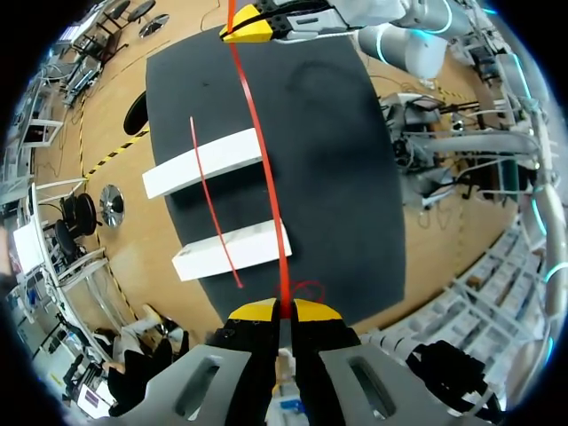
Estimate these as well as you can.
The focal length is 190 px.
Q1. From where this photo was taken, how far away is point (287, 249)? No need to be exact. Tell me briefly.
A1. The distance from the camera to point (287, 249) is 16 inches.

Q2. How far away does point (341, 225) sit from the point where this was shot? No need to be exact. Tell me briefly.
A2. The estimated depth of point (341, 225) from the camera is 21 inches.

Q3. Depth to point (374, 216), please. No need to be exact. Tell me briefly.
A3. Relative to the camera, point (374, 216) sits at a depth of 21 inches.

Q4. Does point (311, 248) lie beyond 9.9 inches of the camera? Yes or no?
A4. yes

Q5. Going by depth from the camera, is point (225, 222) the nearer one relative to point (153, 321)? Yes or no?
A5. yes

